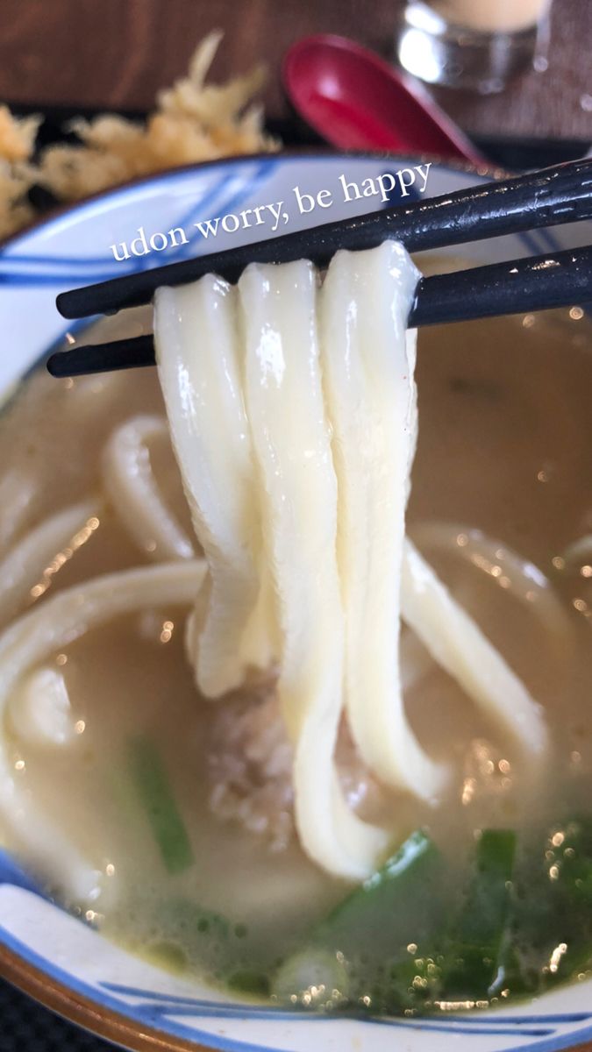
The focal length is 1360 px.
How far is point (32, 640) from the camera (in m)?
0.350
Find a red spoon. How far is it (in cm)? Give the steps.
Pixel: (367, 101)
Opposite edges: (284, 59), (482, 162)
Span in the image = sqrt((482 - 284)**2 + (162 - 59)**2) = 223 px
Physical span ~ 7.6 cm
Depth = focal length * physical span / span in the image = 1360 * 7.6 / 223 = 46.3 cm
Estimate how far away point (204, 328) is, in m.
0.271
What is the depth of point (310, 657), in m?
0.300
